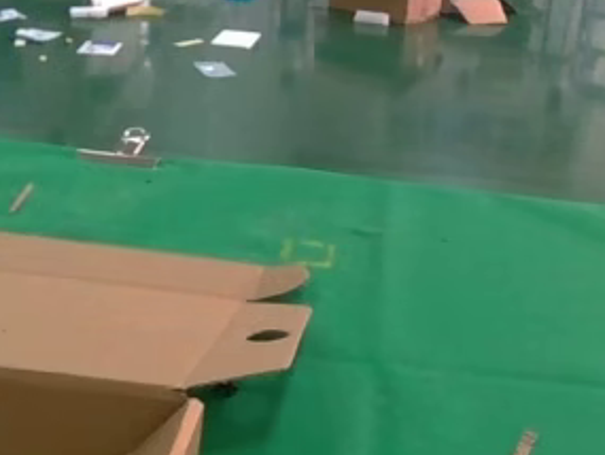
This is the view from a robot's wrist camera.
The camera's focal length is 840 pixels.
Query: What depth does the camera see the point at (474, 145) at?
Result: 118.2 in.
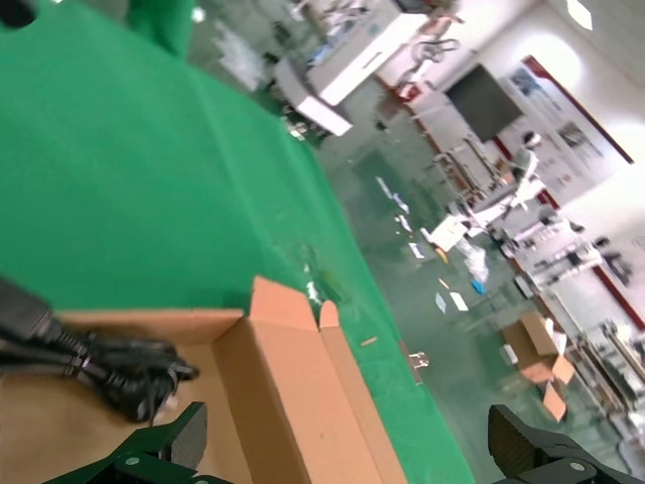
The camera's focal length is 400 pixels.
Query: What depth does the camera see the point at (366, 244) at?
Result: 113.7 in.
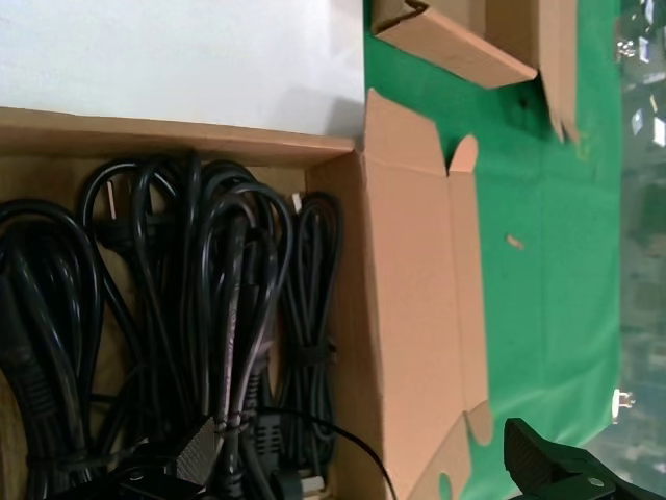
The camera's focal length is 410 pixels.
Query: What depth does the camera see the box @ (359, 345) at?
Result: 10.1 in.
